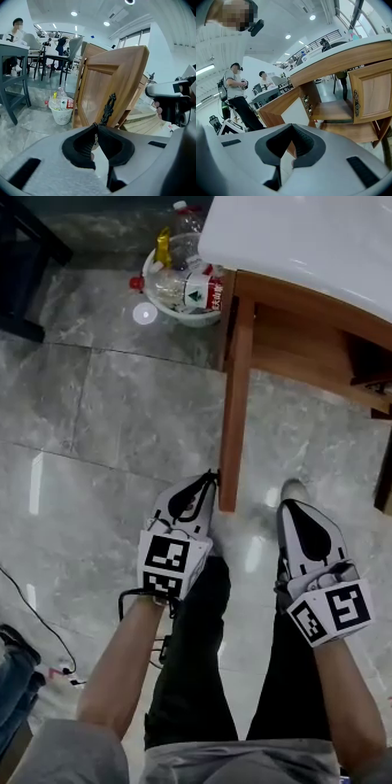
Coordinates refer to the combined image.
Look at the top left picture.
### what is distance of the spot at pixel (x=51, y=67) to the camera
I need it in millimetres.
It's roughly 852 millimetres from the lens.

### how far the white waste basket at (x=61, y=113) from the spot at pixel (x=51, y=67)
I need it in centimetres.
About 99.2 centimetres.

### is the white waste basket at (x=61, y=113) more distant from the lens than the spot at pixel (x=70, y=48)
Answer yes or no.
no

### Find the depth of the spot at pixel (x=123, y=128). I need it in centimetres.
Maybe 71.9 centimetres.

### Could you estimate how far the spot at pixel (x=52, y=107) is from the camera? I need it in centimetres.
About 41.4 centimetres from the camera.

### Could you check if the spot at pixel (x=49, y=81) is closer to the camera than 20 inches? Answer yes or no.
no

